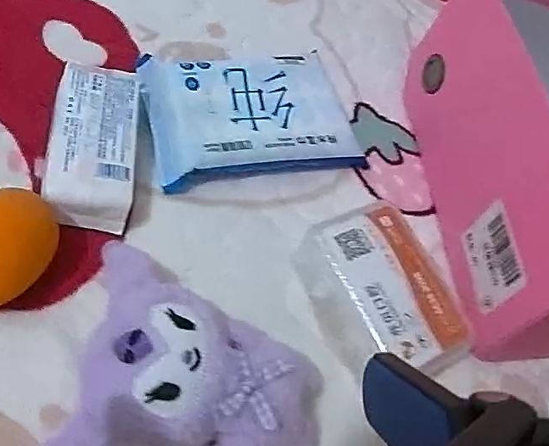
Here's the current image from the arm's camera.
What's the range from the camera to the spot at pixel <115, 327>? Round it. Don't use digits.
Twenty-four centimetres
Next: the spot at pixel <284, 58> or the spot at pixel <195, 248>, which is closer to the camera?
The spot at pixel <195, 248>
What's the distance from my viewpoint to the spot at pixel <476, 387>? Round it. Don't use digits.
Thirty-two centimetres
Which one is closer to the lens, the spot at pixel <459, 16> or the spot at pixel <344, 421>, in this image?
The spot at pixel <344, 421>
